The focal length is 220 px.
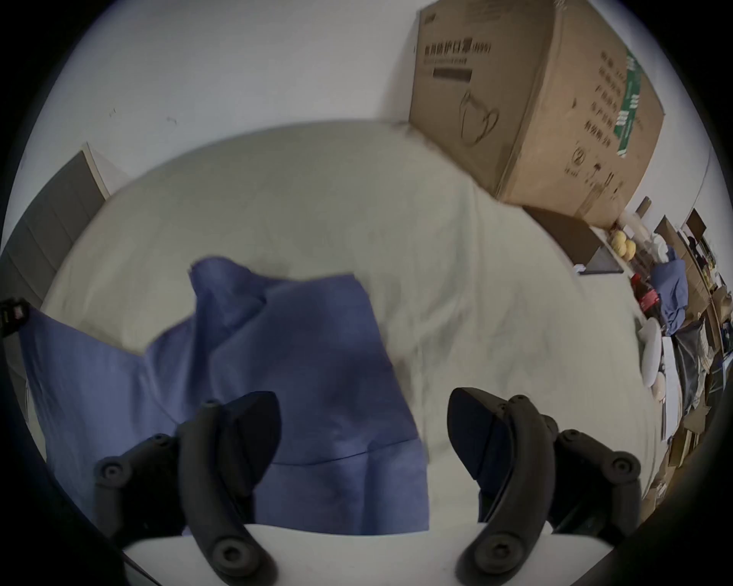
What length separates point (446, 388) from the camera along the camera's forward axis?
0.14m

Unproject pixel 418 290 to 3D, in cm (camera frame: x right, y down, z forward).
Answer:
(4.6, -0.2, 18.9)

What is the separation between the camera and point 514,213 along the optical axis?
0.29 metres

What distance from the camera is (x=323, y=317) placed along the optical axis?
16.6 cm

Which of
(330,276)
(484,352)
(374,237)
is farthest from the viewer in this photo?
(374,237)

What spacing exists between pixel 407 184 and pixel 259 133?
0.58 m

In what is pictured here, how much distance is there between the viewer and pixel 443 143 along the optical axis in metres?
0.44

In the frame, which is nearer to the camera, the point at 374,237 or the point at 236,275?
the point at 236,275

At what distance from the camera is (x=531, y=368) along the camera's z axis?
148mm

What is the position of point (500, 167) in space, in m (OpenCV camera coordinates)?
(0.226, -0.214, 0.281)

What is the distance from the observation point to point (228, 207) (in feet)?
0.84

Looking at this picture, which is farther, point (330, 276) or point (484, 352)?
point (330, 276)

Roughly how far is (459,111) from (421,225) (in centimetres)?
36.8

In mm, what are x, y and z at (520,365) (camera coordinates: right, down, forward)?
(133, 62, 150)

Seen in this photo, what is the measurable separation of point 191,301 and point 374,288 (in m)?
0.18

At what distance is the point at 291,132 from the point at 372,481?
731 mm

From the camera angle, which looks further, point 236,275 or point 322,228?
point 322,228

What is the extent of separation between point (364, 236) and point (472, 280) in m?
0.12

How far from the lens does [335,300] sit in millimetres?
175

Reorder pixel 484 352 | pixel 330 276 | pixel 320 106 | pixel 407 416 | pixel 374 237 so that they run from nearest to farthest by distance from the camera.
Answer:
pixel 407 416, pixel 484 352, pixel 330 276, pixel 374 237, pixel 320 106

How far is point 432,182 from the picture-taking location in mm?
316

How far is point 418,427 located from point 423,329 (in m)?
0.07

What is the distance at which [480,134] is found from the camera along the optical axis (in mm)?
302
